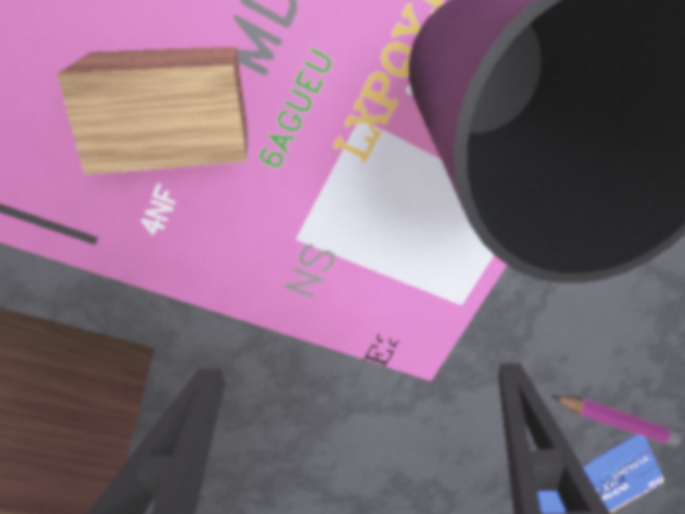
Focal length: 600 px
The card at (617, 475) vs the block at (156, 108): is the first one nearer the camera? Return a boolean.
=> false
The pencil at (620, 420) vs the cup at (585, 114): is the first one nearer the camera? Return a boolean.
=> false
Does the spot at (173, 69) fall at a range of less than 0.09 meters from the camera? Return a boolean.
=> false
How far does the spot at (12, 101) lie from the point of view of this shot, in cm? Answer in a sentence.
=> The spot at (12, 101) sits 21.4 centimeters from the camera.
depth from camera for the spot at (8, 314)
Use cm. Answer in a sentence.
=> The depth of the spot at (8, 314) is 24.7 centimeters.
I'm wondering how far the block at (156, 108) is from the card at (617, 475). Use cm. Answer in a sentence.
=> The 3D distance between the card at (617, 475) and the block at (156, 108) comes to 32.9 centimeters.
